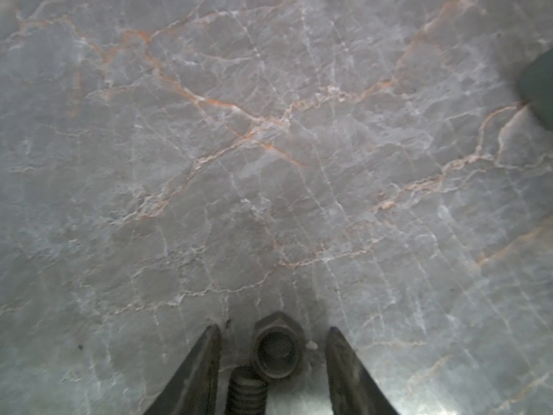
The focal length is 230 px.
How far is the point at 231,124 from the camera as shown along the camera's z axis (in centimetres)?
10.8

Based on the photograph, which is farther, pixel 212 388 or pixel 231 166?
pixel 231 166

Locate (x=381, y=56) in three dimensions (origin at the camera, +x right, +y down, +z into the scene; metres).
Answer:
(0.049, -0.066, 0.108)

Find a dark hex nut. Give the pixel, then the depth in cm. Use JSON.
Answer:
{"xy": [278, 350], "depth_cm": 9.5}

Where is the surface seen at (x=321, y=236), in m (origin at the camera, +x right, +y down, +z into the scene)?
(0.020, 0.012, 0.103)

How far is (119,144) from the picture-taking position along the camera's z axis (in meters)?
0.109

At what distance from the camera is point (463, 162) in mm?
104

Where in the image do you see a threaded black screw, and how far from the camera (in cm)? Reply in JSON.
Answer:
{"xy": [246, 392], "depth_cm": 8.6}

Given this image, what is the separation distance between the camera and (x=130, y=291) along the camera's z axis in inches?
4.08

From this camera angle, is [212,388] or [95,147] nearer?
[212,388]

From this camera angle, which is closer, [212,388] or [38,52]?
[212,388]

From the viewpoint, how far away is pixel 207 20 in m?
0.112

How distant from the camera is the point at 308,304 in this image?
0.332ft

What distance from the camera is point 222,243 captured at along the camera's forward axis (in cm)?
10.4

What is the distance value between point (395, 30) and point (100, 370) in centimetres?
19.8

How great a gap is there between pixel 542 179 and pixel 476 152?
2.9 centimetres

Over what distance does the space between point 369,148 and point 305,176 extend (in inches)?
1.24

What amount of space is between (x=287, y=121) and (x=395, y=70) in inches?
2.15

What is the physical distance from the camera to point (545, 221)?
101mm
